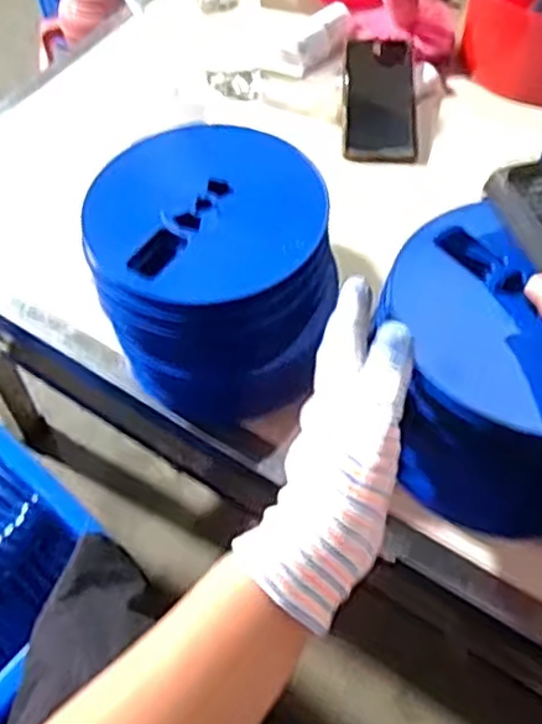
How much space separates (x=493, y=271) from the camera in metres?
0.497

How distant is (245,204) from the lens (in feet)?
1.736

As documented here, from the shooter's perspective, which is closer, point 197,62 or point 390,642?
point 197,62

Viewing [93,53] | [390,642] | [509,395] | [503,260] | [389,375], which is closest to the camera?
[389,375]

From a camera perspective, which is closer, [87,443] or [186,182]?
[186,182]

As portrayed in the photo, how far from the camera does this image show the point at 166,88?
32.40 inches

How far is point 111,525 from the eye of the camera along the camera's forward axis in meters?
0.991

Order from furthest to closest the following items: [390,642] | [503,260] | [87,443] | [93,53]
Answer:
[87,443] → [390,642] → [93,53] → [503,260]

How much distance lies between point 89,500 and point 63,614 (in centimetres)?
49.8

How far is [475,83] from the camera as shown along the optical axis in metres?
0.806

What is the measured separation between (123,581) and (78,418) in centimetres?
52.9

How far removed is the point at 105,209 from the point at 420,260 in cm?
21.8

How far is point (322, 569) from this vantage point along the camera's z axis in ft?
1.229

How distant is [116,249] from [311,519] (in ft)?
0.770

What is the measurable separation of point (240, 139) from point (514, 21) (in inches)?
14.53

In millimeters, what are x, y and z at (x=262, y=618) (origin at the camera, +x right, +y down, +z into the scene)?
(-5, 116, 364)

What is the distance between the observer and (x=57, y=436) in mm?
1090

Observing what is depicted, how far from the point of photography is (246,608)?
364 millimetres

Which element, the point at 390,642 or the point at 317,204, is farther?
the point at 390,642

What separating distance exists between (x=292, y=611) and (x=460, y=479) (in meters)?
0.186

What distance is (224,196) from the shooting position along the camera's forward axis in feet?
1.752

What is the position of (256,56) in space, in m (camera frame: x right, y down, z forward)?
(-0.015, -0.341, 0.815)

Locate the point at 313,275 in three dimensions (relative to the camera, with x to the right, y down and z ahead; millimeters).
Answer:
(29, -60, 522)
